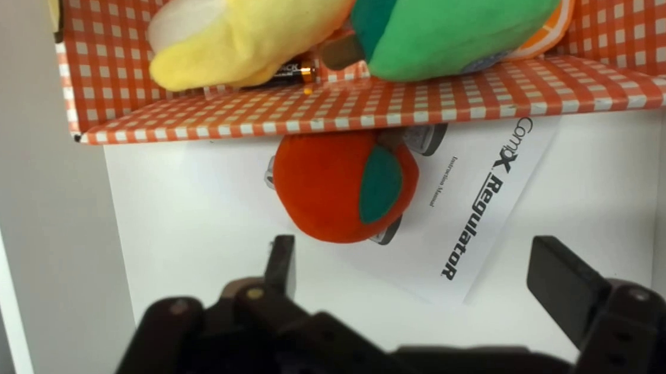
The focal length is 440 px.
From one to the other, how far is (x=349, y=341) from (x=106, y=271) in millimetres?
296

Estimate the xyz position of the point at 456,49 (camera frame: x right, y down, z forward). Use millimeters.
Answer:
(47, -53, 168)

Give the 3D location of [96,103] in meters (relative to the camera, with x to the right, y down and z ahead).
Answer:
(-0.115, -0.041, 0.211)

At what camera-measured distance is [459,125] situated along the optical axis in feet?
0.888

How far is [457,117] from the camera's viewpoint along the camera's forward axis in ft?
0.545

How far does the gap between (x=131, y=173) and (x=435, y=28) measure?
0.257 meters

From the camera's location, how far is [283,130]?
18.0 centimetres

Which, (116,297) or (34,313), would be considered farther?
(116,297)

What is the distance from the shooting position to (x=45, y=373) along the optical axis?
0.892ft

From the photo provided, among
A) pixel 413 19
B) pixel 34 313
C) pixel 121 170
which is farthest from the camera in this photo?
pixel 121 170

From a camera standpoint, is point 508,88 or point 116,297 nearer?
point 508,88

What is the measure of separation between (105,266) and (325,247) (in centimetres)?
16.9

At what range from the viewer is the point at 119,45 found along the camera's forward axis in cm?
22.4

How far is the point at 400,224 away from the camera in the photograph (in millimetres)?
289

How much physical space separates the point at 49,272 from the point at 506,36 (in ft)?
0.967

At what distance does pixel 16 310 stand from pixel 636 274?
1.227 ft

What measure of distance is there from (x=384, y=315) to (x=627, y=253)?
0.157 metres

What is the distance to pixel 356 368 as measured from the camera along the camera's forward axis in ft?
0.268

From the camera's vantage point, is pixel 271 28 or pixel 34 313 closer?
pixel 271 28

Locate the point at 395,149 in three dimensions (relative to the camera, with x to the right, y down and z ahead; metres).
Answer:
(0.033, -0.020, 0.231)

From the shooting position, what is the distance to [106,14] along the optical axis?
21.6 centimetres

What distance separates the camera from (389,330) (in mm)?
311

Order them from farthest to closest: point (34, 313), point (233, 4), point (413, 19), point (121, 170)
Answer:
point (121, 170) → point (34, 313) → point (233, 4) → point (413, 19)
